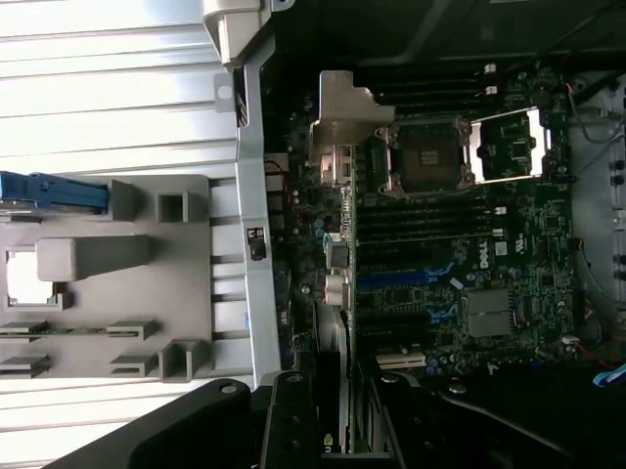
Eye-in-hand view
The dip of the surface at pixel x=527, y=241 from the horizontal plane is 2°.
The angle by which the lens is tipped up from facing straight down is 1°.
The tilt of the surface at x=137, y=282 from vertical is 90°.
